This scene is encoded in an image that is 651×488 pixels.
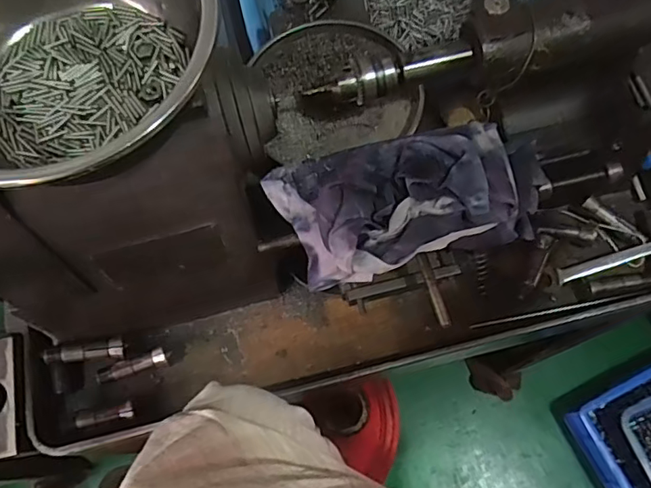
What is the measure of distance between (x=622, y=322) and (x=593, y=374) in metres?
0.127

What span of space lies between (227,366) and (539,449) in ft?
2.785

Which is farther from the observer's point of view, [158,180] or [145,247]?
[145,247]

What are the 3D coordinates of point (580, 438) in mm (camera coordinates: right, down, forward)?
(514, 393, 1086)

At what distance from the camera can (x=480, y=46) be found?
0.381 meters

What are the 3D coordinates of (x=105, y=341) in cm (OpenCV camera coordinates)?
(-22.0, 9.8, 54.0)

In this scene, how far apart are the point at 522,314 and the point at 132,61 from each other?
1.406ft

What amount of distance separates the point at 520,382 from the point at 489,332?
2.233ft

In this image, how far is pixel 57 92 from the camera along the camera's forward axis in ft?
1.080

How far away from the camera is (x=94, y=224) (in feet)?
1.241

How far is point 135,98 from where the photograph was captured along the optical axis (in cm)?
32.7

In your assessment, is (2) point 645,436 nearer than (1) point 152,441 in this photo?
No

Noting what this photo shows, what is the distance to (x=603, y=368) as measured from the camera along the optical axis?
1.142 meters

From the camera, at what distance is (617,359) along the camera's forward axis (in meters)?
1.147

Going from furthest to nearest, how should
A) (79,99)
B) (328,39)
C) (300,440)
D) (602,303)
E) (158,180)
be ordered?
(602,303) → (328,39) → (300,440) → (158,180) → (79,99)

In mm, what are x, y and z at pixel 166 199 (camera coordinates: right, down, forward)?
(-112, -31, 380)

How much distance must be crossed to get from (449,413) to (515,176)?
35.25 inches

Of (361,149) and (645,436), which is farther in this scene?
(645,436)

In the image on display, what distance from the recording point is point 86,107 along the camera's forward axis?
326 millimetres

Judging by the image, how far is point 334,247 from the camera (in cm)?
33.2

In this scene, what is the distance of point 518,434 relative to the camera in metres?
1.138

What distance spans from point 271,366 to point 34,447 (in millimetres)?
230

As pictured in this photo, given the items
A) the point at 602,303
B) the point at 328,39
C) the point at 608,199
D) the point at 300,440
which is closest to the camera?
the point at 300,440
